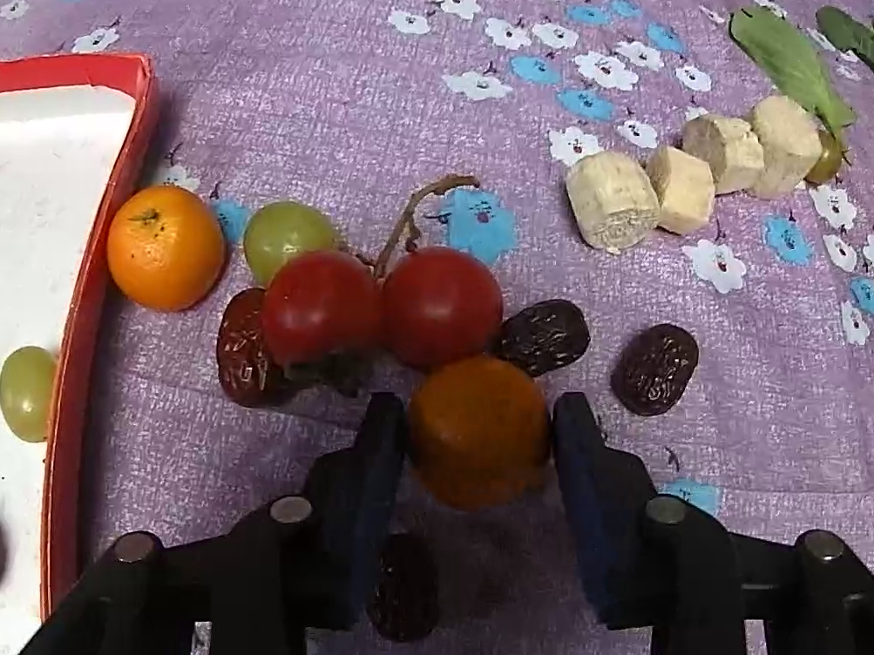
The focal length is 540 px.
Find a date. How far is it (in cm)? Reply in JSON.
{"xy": [404, 587], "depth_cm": 10.8}
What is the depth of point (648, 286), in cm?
17.0
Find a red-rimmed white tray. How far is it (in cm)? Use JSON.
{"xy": [99, 224], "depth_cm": 12.1}
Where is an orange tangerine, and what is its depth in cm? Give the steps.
Pixel: (478, 442)
Opposite edges: (411, 444), (547, 420)
Size in the image = √((547 - 411)² + (444 - 420)²) = 138 px
Physical size ≈ 3.0 cm
Depth = focal length × physical size / size in the image = 540 × 3.0 / 138 = 11.7 cm
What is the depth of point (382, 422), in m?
0.10
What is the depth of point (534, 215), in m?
0.18
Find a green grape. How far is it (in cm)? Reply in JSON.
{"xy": [25, 394], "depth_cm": 10.0}
